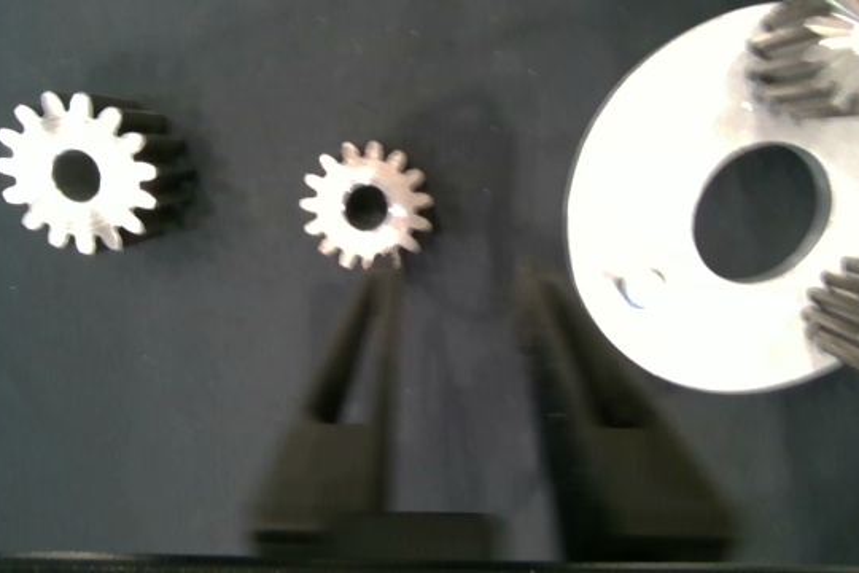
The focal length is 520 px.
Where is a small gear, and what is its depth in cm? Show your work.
Position in the image: (366, 204)
Opposite edges: (346, 143), (381, 254)
Span in the image = √((381 - 346)² + (254 - 143)²) = 116 px
Actual span ≈ 3.9 cm
Distance = focal length × actual span / span in the image = 520 × 3.9 / 116 = 17.5 cm
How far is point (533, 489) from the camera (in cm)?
22.5
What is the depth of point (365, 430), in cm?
7.7
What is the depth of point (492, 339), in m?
0.207
